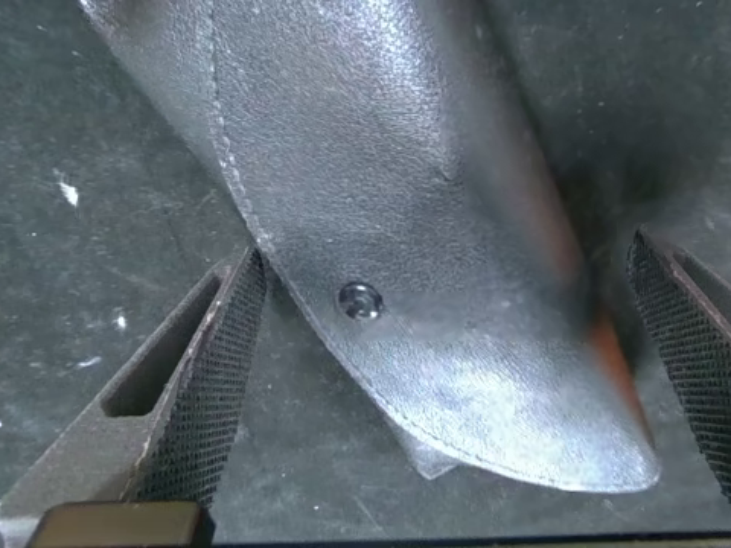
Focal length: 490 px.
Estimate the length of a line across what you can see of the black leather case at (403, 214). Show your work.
Actual size ≈ 6.1 cm
Endpoints: (293, 295), (529, 123)
Size in the image = √((529 - 293)² + (295 - 123)²) = 292 px
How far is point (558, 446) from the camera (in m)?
0.119
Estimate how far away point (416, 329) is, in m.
0.104
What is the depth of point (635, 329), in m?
0.153
